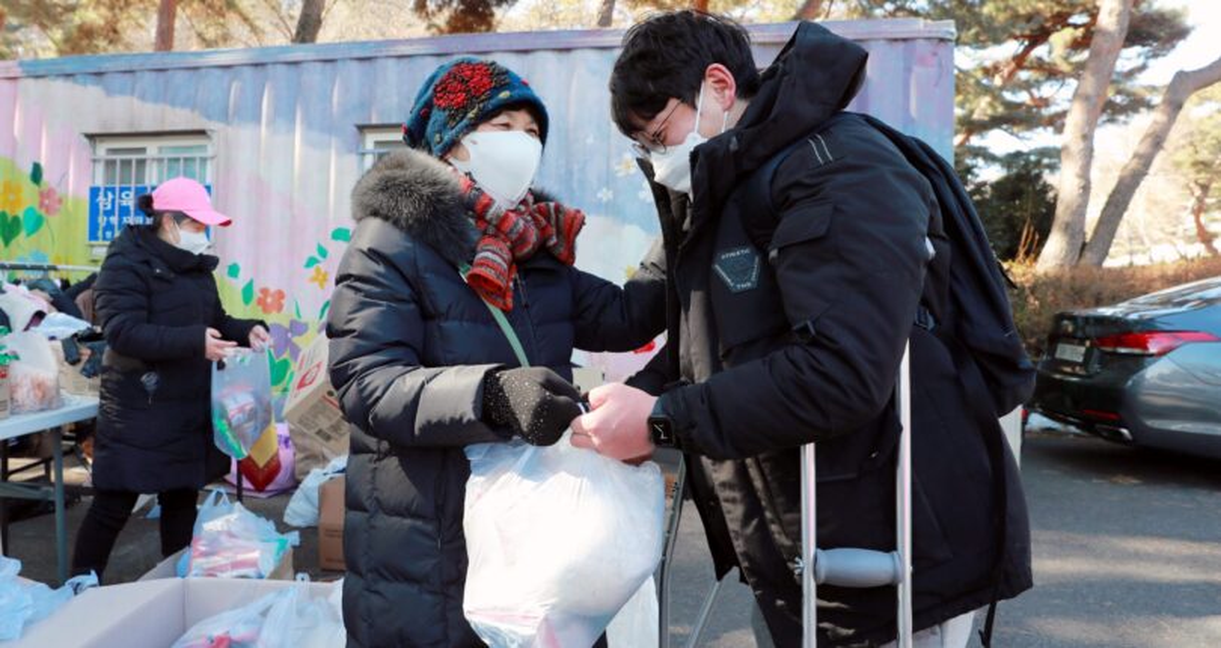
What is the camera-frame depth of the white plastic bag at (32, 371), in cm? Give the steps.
Edges: (30, 329), (38, 412)
Real span across the view ≈ 32.5 cm
Span in the image = √((38 - 30)² + (412 - 329)²) = 83 px
Focal length ≈ 850 px
Distance = focal length · real span / span in the image = 850 · 32.5 / 83 = 332.8 cm
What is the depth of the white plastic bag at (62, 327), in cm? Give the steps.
Edges: (33, 327), (91, 327)
Real span across the view ≈ 25.6 cm
Span in the image = 91 - 33 = 58 px
Distance = focal length · real span / span in the image = 850 · 25.6 / 58 = 375.2 cm
